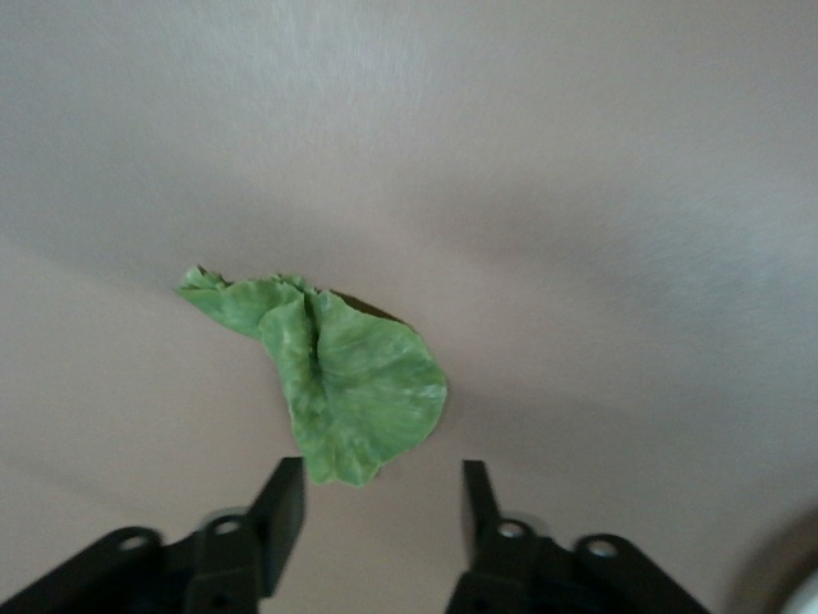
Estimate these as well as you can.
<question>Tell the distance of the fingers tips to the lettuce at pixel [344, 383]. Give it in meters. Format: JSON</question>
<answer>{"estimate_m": 0.101}</answer>
